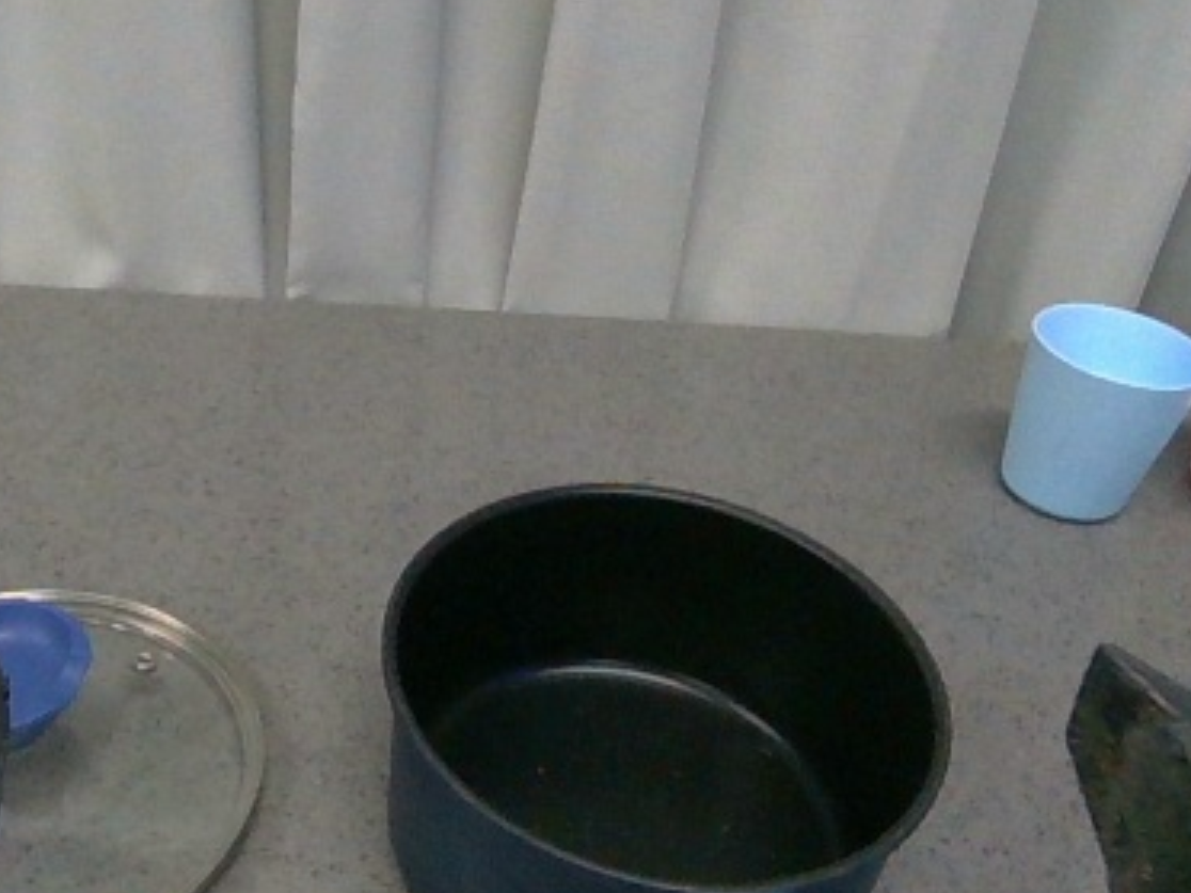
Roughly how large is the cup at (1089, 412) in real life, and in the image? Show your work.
Real size ~ 10.5 cm
Endpoints: (1040, 511), (1137, 316)
Size in the image = sqrt((1137 - 1040)**2 + (511 - 316)**2) = 218 px
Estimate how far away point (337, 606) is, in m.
0.519
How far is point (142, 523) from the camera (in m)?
0.557
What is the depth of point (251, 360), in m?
0.679
